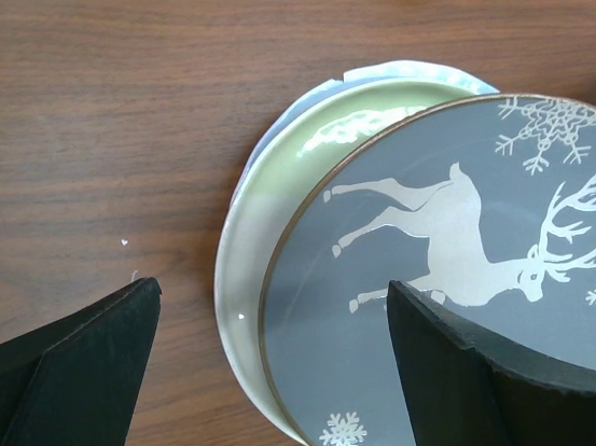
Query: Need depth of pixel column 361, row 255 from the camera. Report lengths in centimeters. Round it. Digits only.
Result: 20
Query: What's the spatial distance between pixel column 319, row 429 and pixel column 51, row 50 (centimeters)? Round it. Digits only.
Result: 25
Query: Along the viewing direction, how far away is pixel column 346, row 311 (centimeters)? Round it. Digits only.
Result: 21
